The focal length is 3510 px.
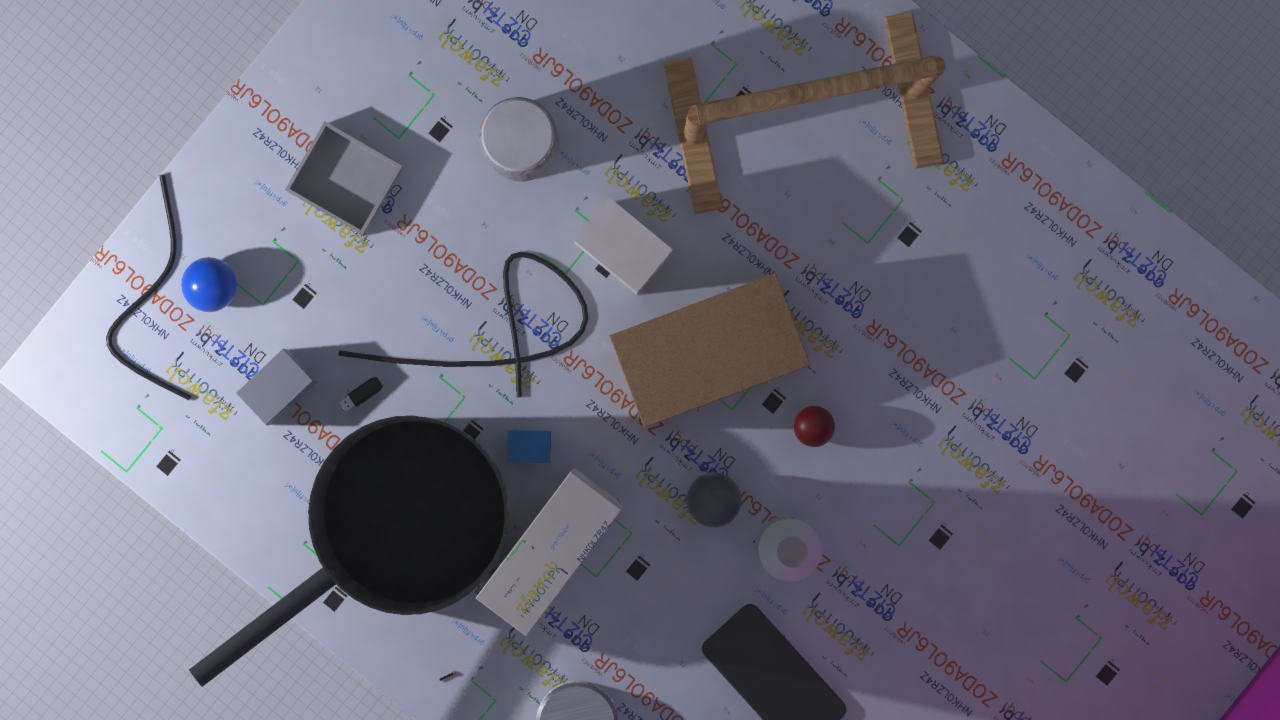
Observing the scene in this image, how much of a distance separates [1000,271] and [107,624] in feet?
4.378

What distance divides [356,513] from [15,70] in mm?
1032

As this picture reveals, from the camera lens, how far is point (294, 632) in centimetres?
436.7

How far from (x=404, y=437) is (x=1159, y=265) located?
801 mm

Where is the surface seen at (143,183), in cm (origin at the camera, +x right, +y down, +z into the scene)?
(-61.8, -22.0, 437.4)

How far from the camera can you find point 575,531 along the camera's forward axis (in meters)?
3.415

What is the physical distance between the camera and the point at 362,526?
3.627 m

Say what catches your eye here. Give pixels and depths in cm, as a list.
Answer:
- jar (519, 139): 351.3 cm
- phone (770, 670): 362.2 cm

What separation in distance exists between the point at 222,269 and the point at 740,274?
1.747ft

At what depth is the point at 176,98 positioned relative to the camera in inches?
172.27

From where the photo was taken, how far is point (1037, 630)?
142.96 inches

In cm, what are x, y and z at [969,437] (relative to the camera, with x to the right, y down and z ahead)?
(34.1, 8.0, 363.4)

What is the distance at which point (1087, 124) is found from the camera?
4377 millimetres

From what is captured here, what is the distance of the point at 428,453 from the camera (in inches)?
142.86

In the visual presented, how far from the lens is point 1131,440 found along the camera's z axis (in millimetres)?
3634
